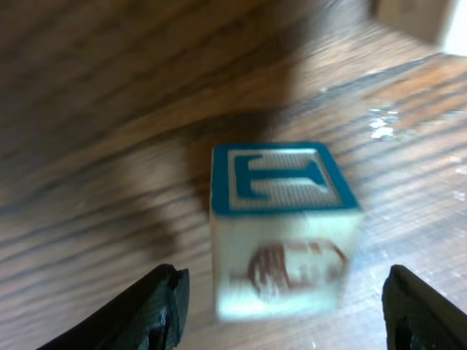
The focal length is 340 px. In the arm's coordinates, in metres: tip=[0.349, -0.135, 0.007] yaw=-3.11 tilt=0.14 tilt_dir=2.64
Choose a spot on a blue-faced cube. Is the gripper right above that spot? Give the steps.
Blue-faced cube: pixel (285, 206)
Spot straight below the gripper: (264, 246)
Offset right in the image ≈ 0.001 m
Offset up in the image ≈ 0.036 m
Image right, in the arm's axes = (cos(yaw), sin(yaw)) = (cos(-3.11), sin(-3.11)) = (-1.000, -0.032)
Image up, in the arm's axes = (-sin(yaw), cos(yaw)) = (0.032, -1.000)
Move = offset right × image right + offset up × image up = 0.001 × (-1.000, -0.032) + 0.036 × (0.032, -1.000) = (0.000, -0.036) m
Goal = tip + move = (0.349, -0.135) + (0.000, -0.036) = (0.349, -0.171) m
Distance to move = √(0.000² + (-0.036)²) = 0.036 m
Lined up (within 0.02 m)? 0.036 ≥ 0.02, so no
